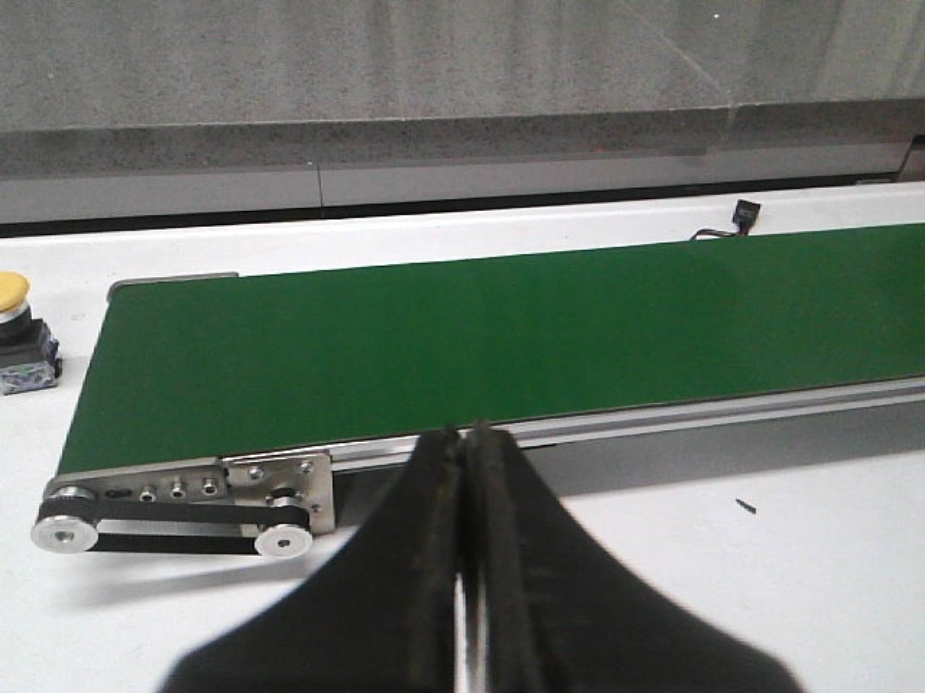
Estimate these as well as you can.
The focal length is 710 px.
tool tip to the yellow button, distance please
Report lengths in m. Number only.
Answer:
0.431
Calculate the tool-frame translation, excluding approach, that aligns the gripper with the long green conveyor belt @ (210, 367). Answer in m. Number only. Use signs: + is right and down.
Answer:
[-0.139, 0.096]
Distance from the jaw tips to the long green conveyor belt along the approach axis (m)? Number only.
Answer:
0.272
